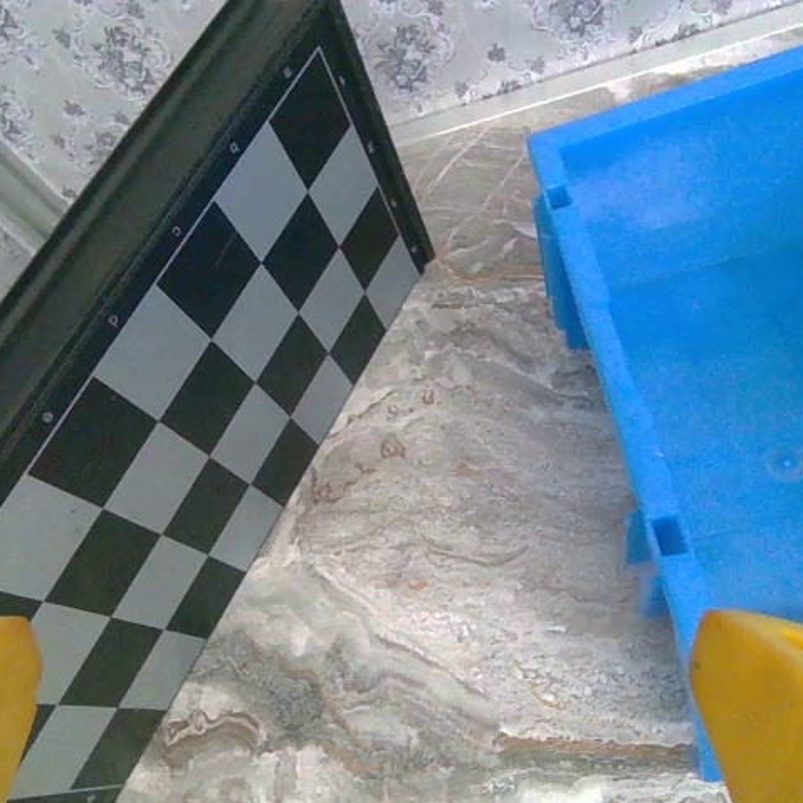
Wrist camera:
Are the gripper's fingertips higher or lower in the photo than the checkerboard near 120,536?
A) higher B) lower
B
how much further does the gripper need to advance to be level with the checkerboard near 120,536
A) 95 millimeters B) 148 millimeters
B
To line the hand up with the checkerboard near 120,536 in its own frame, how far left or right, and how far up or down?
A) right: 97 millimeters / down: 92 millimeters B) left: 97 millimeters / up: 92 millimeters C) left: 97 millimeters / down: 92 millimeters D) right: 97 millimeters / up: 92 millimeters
C
